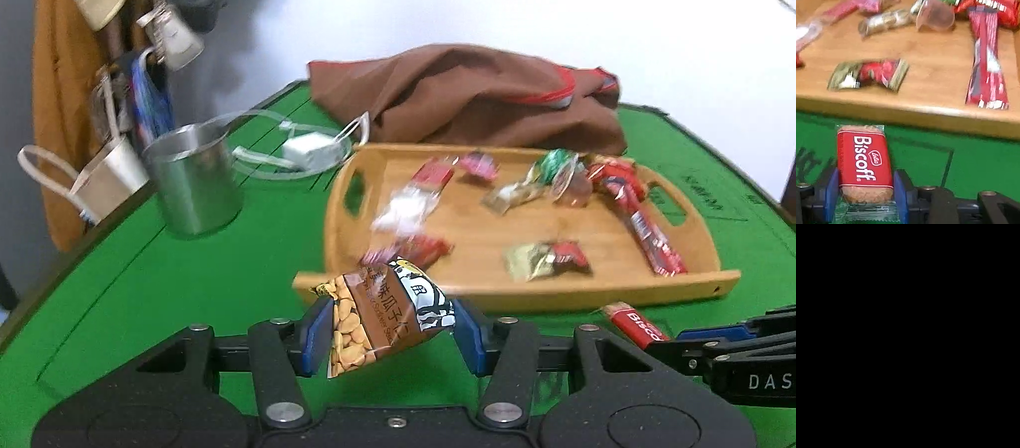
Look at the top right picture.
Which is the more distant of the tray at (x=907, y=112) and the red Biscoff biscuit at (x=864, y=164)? The tray
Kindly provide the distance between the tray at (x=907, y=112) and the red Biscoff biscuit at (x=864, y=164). Roughly 7.5 cm
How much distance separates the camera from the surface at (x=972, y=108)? Roughly 20.4 cm
